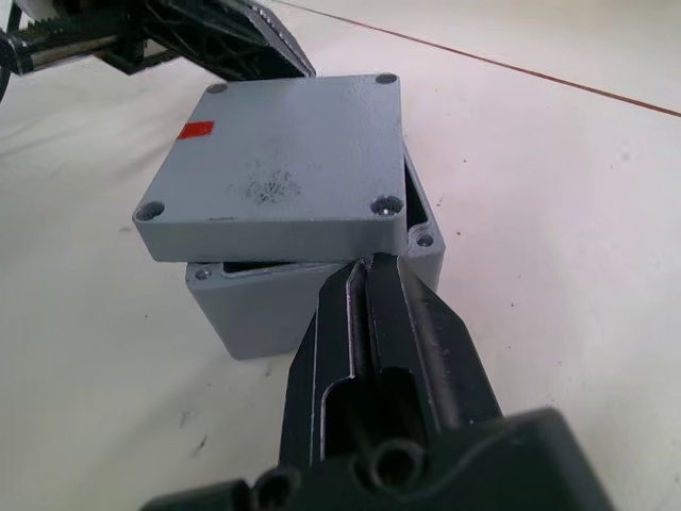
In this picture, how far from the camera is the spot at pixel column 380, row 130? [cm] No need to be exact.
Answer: ~12 cm
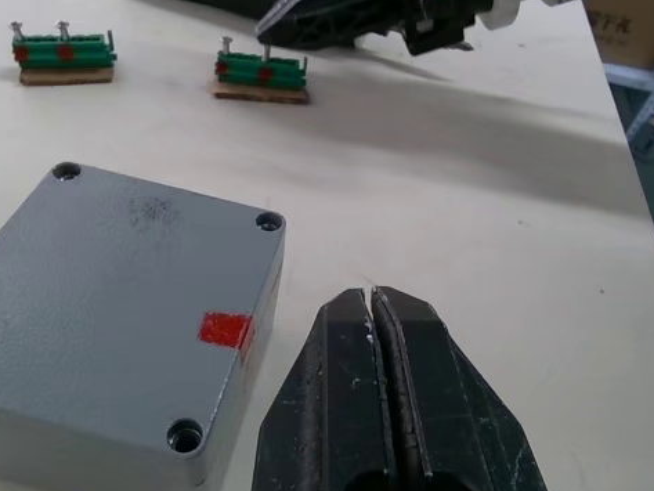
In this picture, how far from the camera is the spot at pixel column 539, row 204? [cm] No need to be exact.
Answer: ~26 cm
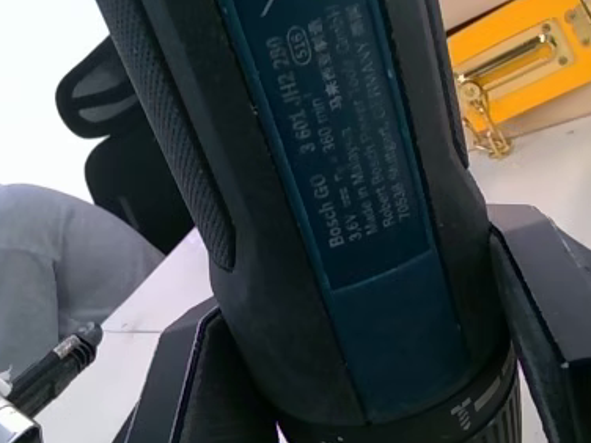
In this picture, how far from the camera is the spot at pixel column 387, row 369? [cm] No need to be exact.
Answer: ~7 cm
